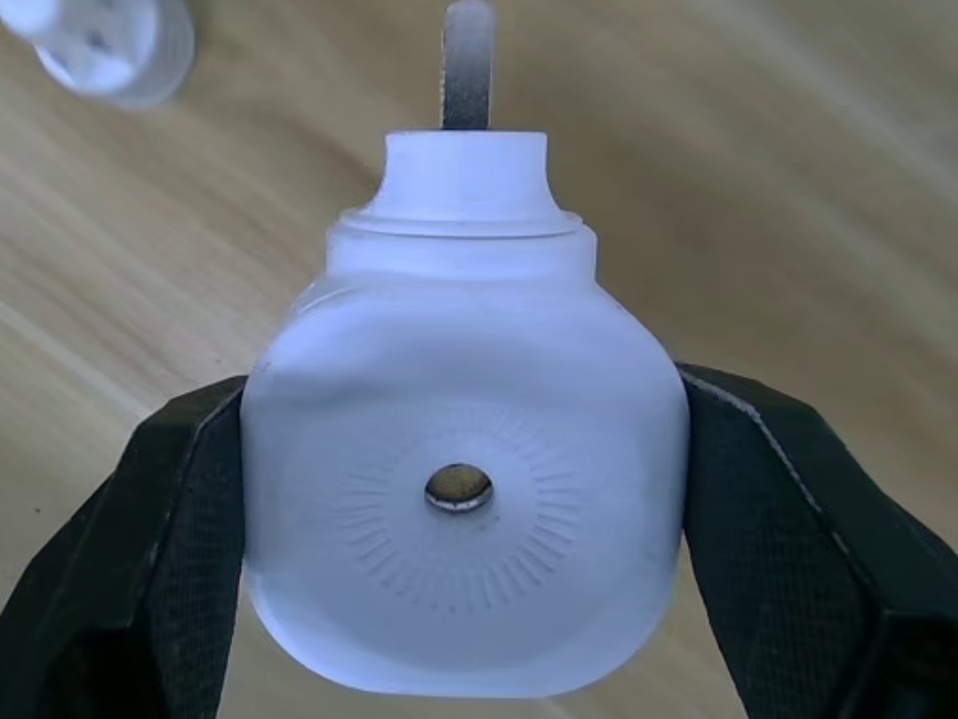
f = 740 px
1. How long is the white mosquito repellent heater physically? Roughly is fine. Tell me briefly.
About 87 mm.
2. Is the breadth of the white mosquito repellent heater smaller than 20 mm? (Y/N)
N
